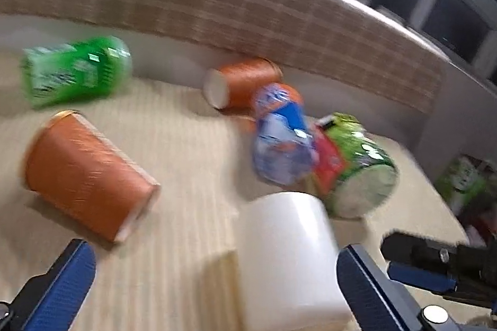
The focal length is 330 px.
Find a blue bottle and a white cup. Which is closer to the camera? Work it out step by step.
Blue bottle: pixel (281, 134), depth ≈ 31.3 cm
White cup: pixel (289, 270), depth ≈ 18.3 cm
Compare the depths: 18.3 < 31.3
Closer: white cup
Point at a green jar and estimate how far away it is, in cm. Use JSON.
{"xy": [357, 166], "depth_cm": 29.2}
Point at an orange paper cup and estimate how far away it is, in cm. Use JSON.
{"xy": [87, 174], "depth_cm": 19.9}
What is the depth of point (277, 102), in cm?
36.5
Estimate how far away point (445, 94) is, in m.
0.554
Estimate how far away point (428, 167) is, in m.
0.722
